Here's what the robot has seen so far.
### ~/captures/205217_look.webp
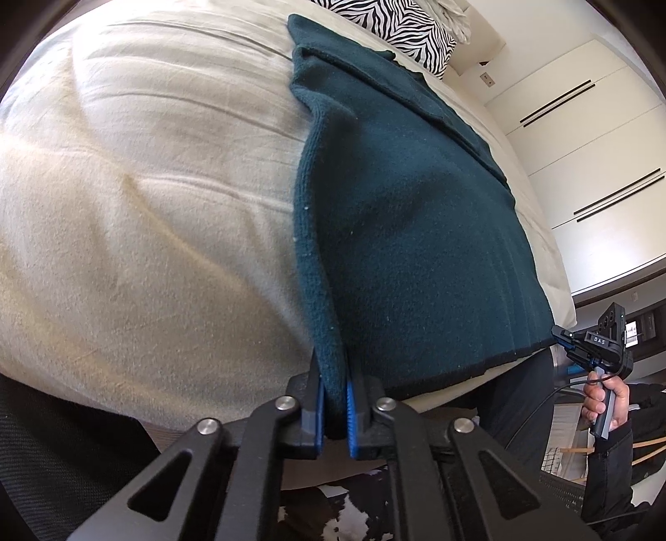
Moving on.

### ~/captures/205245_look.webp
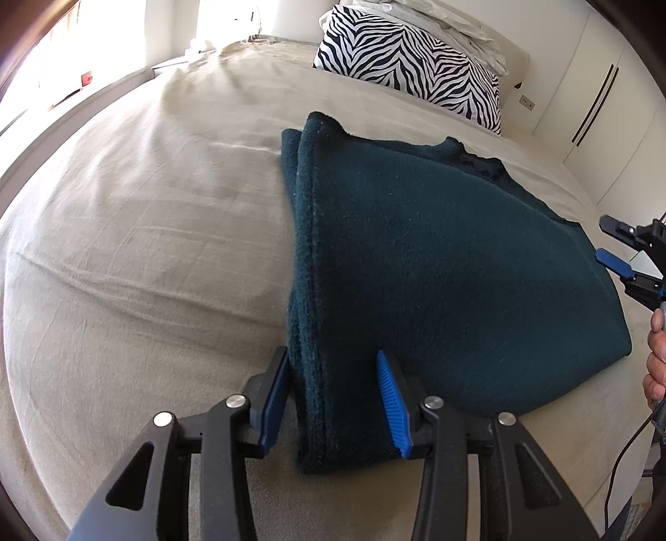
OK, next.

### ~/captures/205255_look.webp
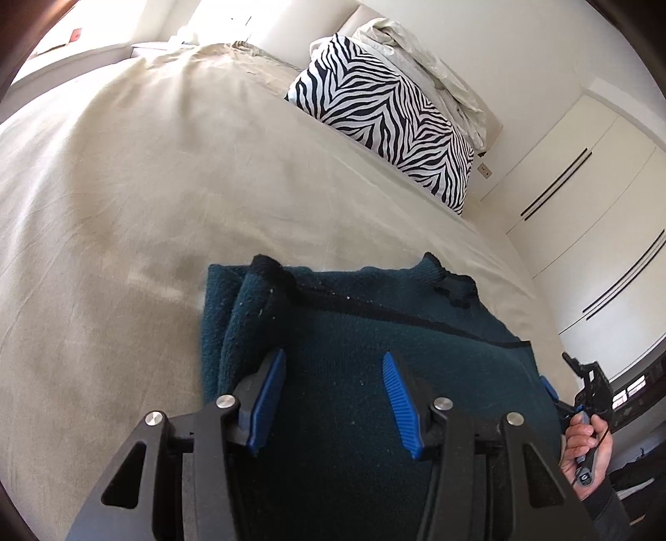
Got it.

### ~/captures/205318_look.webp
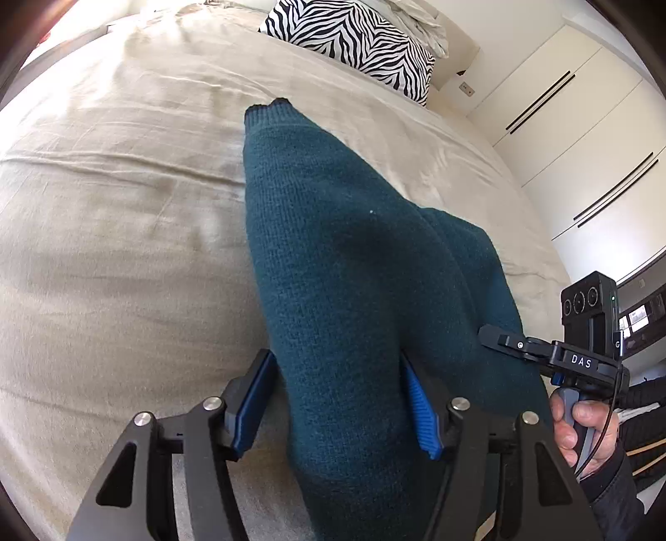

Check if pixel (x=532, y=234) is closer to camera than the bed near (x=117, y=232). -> no
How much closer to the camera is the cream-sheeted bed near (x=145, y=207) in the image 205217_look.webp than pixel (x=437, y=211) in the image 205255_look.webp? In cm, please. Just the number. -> 43.6
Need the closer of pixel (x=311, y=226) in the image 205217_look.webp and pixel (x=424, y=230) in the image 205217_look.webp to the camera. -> pixel (x=311, y=226) in the image 205217_look.webp
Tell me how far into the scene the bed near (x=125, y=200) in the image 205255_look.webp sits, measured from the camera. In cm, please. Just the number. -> 11.5
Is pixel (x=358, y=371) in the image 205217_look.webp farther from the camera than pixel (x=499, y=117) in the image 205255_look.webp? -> no
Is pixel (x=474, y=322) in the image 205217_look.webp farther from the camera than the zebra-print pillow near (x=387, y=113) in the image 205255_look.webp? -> no
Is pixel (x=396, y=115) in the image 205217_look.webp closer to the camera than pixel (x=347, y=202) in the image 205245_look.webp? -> no
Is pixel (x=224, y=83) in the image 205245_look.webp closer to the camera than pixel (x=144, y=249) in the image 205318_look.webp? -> no
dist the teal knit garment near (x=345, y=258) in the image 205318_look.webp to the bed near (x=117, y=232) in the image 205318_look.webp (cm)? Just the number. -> 11.2
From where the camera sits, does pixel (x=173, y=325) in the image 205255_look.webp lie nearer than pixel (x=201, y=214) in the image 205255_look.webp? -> yes
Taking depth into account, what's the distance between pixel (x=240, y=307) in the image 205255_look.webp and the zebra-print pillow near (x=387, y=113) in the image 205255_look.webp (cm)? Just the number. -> 62.8
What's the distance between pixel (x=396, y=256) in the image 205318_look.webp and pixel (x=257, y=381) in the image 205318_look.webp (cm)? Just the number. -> 7.7
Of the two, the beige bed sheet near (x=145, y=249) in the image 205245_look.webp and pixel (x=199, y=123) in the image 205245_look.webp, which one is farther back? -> pixel (x=199, y=123) in the image 205245_look.webp
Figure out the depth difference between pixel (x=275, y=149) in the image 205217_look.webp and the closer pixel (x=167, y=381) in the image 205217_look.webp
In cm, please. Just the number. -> 6.1
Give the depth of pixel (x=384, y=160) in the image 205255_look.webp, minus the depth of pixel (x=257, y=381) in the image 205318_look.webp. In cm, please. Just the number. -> 46.4
